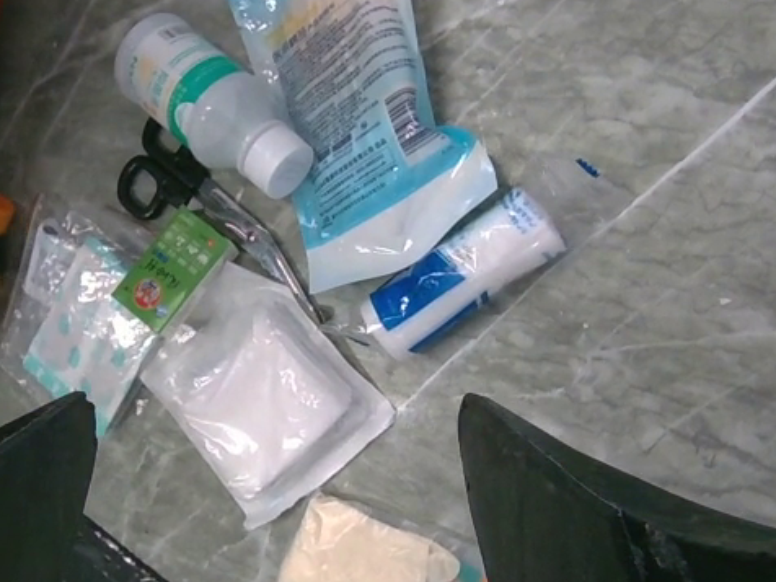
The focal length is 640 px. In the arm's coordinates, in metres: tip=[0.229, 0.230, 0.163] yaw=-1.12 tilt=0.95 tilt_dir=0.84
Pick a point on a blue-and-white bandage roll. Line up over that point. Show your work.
Blue-and-white bandage roll: at (465, 266)
Spot straight below the gripper: (449, 365)
Error right in the image ~ 0.013 m
Error up in the image ~ 0.040 m
Image right, in the arm's axes = (cos(yaw), sin(yaw)) = (cos(-1.12), sin(-1.12)) = (0.436, -0.900)
Image up, in the arm's axes = (-sin(yaw), cos(yaw)) = (0.900, 0.436)
Move = error right * image right + error up * image up = 0.013 * (0.436, -0.900) + 0.040 * (0.900, 0.436) = (0.042, 0.006) m
New position = tip + move = (0.229, 0.230) + (0.042, 0.006) = (0.271, 0.236) m
Distance to move = sqrt(0.042**2 + 0.006**2) = 0.042 m
Already lined up (within 0.02 m)? 0.042 >= 0.02, so no
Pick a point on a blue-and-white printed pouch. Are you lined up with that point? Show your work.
Blue-and-white printed pouch: at (359, 87)
Spot straight below the gripper: (449, 365)
Error right in the image ~ -0.031 m
Error up in the image ~ 0.117 m
Image right, in the arm's axes = (cos(yaw), sin(yaw)) = (cos(-1.12), sin(-1.12)) = (0.436, -0.900)
Image up, in the arm's axes = (-sin(yaw), cos(yaw)) = (0.900, 0.436)
Move = error right * image right + error up * image up = -0.031 * (0.436, -0.900) + 0.117 * (0.900, 0.436) = (0.092, 0.079) m
New position = tip + move = (0.229, 0.230) + (0.092, 0.079) = (0.321, 0.309) m
Distance to move = sqrt(0.092**2 + 0.079**2) = 0.121 m
Lined up (within 0.02 m)? 0.121 >= 0.02, so no
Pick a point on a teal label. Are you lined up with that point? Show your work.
Teal label: at (193, 83)
Spot straight below the gripper: (449, 365)
Error right in the image ~ -0.101 m
Error up in the image ~ 0.123 m
Image right, in the arm's axes = (cos(yaw), sin(yaw)) = (cos(-1.12), sin(-1.12)) = (0.436, -0.900)
Image up, in the arm's axes = (-sin(yaw), cos(yaw)) = (0.900, 0.436)
Move = error right * image right + error up * image up = -0.101 * (0.436, -0.900) + 0.123 * (0.900, 0.436) = (0.067, 0.145) m
New position = tip + move = (0.229, 0.230) + (0.067, 0.145) = (0.296, 0.375) m
Distance to move = sqrt(0.067**2 + 0.145**2) = 0.160 m
Lined up (within 0.02 m)? 0.160 >= 0.02, so no
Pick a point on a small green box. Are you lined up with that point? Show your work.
Small green box: at (163, 266)
Spot straight below the gripper: (449, 365)
Error right in the image ~ -0.135 m
Error up in the image ~ 0.045 m
Image right, in the arm's axes = (cos(yaw), sin(yaw)) = (cos(-1.12), sin(-1.12)) = (0.436, -0.900)
Image up, in the arm's axes = (-sin(yaw), cos(yaw)) = (0.900, 0.436)
Move = error right * image right + error up * image up = -0.135 * (0.436, -0.900) + 0.045 * (0.900, 0.436) = (-0.018, 0.141) m
New position = tip + move = (0.229, 0.230) + (-0.018, 0.141) = (0.211, 0.371) m
Distance to move = sqrt((-0.018)**2 + 0.141**2) = 0.142 m
Lined up (within 0.02 m)? 0.142 >= 0.02, so no
